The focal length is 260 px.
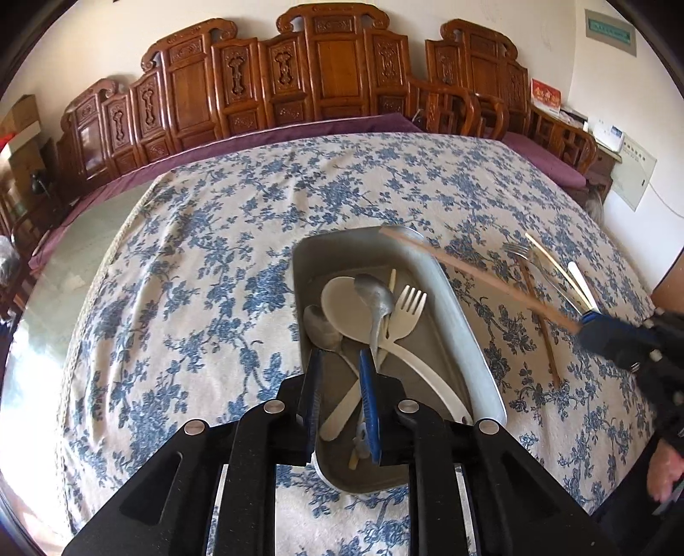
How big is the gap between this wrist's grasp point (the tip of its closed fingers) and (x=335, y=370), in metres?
0.088

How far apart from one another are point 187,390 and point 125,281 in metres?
0.221

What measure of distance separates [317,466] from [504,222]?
397 mm

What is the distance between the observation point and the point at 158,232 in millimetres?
356

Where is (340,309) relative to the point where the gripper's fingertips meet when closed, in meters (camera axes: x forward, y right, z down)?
(0.087, -0.001, -0.019)

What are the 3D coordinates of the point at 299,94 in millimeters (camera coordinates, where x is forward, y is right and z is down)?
(941, -190, -891)

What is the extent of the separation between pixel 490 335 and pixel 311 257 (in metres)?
0.191

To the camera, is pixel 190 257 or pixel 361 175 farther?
pixel 361 175

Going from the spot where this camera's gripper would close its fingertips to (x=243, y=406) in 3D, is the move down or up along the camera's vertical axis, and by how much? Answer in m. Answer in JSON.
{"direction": "down", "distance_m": 0.061}

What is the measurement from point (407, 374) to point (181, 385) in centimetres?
20.5

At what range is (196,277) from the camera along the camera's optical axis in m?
0.285

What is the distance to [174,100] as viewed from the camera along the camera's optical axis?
2.675 ft

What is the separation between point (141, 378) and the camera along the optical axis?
202mm

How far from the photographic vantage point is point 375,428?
0.243 ft

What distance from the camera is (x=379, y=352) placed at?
0.213 meters

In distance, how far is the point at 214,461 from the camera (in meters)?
0.058

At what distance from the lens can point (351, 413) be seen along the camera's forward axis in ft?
0.580

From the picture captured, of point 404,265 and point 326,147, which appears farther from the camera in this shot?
point 326,147

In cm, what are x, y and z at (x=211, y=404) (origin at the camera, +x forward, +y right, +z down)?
(19.2, -11.3, 9.8)

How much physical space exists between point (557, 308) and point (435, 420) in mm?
287

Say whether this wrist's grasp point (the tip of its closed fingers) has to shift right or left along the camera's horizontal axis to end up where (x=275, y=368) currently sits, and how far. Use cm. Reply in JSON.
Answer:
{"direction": "left", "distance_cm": 5.6}

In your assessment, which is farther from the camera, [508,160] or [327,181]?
[508,160]

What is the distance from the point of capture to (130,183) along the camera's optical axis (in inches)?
32.62

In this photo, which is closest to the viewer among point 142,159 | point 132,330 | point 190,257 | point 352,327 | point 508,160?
point 352,327

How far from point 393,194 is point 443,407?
308mm

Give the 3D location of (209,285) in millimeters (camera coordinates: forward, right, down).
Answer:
(276, -152, -7)

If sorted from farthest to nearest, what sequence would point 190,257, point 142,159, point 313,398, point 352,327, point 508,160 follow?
point 142,159 > point 508,160 > point 190,257 > point 352,327 > point 313,398
